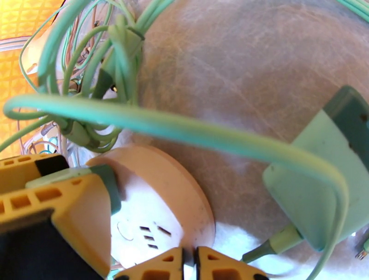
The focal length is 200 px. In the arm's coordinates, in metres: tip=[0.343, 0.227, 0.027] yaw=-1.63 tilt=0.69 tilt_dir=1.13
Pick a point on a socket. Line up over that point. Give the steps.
Socket: at (302, 198)
Spot straight below the gripper: (204, 238)
Offset right in the picture ≈ 0.045 m
Offset up in the picture ≈ 0.043 m
Picture right, in the arm's axes = (cos(yaw), sin(yaw)) = (cos(-1.63), sin(-1.63)) = (-0.059, -0.998)
Picture up, in the arm's axes = (-sin(yaw), cos(yaw)) = (0.998, -0.059)
Move = offset right * picture right + offset up * picture up = 0.045 * (-0.059, -0.998) + 0.043 * (0.998, -0.059) = (0.040, -0.047) m
New position = tip + move = (0.343, 0.227) + (0.040, -0.047) = (0.383, 0.180) m
Length of the move = sqrt(0.040^2 + (-0.047)^2) = 0.062 m
Lined up before moving (within 0.02 m)? 0.062 >= 0.02, so no
